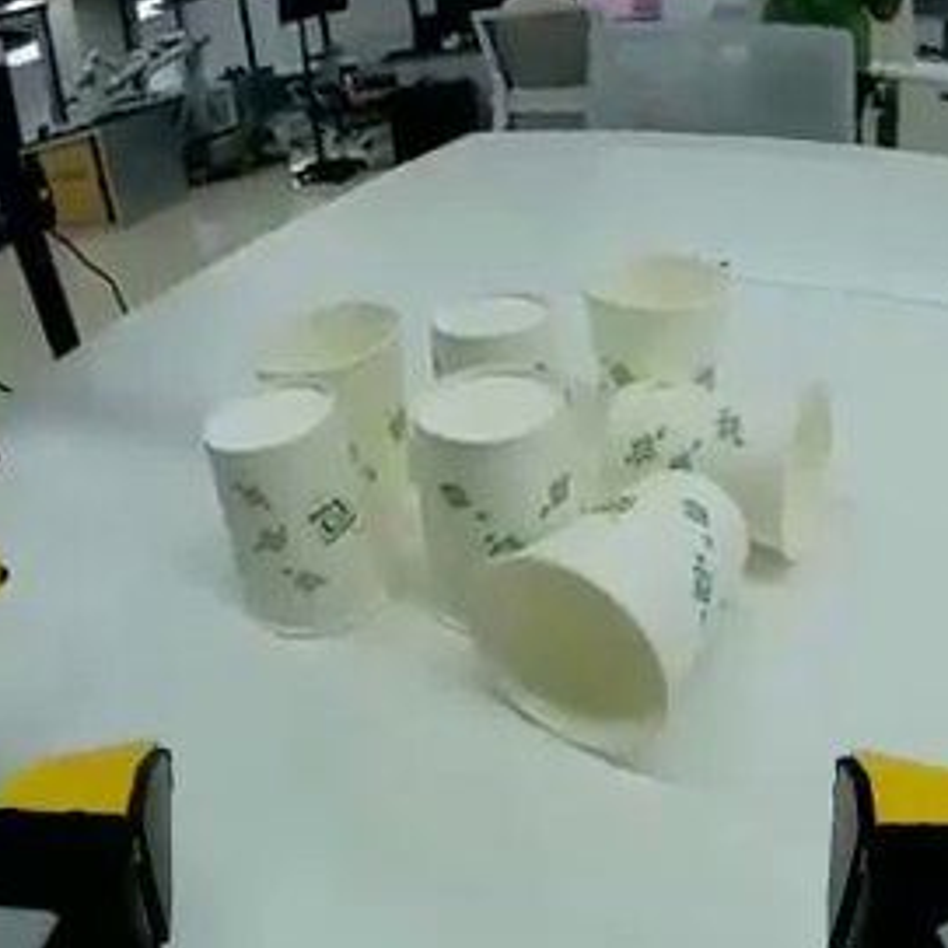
1. What's the range from the camera to the paper cup at column 278, row 449? Answer in a sentence.
It's roughly 0.249 m from the lens.
2. What's the biggest dimension of the paper cup at column 278, row 449? Answer in a sentence.
I make the paper cup at column 278, row 449 about 0.100 m.
